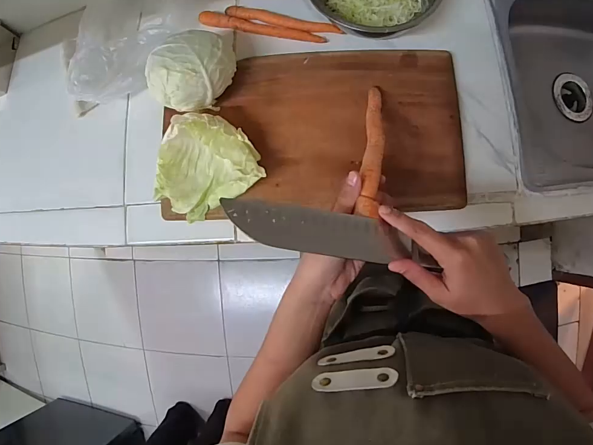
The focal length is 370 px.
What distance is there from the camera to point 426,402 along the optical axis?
223 mm

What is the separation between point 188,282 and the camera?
1.47 metres

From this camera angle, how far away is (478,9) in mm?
466

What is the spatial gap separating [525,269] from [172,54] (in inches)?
57.67

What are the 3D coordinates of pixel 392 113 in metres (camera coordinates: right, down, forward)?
(0.125, -0.143, 0.459)

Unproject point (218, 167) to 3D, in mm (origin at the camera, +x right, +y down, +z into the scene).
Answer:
(-104, -71, 482)

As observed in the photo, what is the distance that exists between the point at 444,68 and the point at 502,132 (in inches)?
4.97

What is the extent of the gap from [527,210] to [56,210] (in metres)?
0.77

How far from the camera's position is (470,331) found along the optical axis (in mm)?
416

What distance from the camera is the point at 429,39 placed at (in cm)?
47.3

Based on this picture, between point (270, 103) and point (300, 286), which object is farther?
point (270, 103)

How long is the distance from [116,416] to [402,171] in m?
1.80

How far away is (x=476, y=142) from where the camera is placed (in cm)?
46.3

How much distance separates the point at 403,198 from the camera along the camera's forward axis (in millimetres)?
454

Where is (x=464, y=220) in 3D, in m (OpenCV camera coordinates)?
(0.227, -0.001, 0.467)

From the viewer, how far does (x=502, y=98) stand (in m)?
0.46

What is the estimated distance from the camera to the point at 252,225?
0.30 m

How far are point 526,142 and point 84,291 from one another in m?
1.77

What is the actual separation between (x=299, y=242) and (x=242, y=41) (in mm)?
358
